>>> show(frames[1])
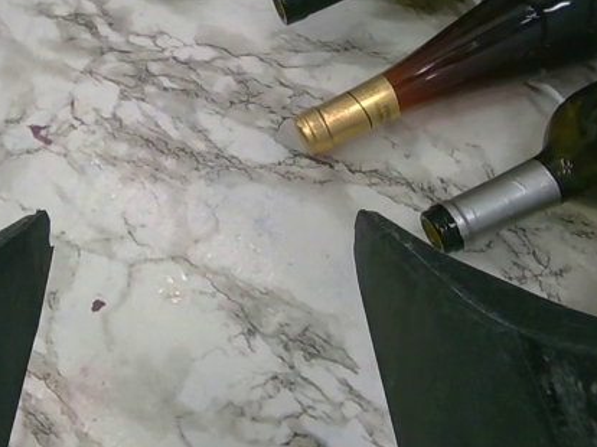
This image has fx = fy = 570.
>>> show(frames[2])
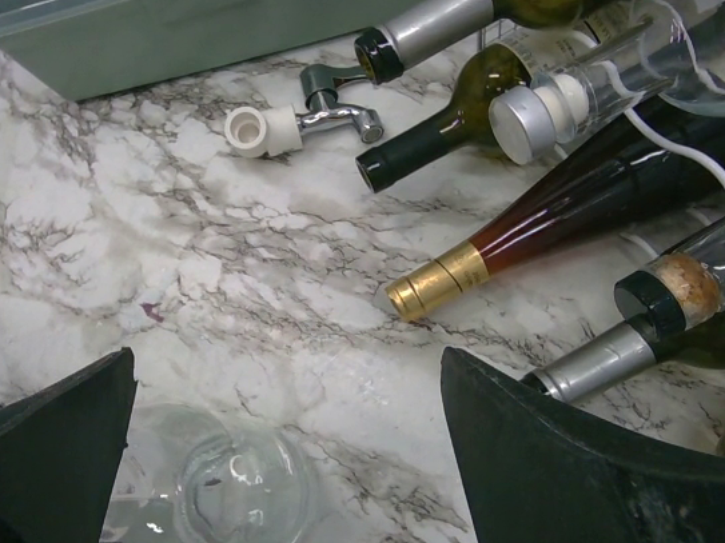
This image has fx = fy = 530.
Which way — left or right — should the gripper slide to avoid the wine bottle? Left.
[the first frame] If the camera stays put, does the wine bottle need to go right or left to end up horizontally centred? Left.
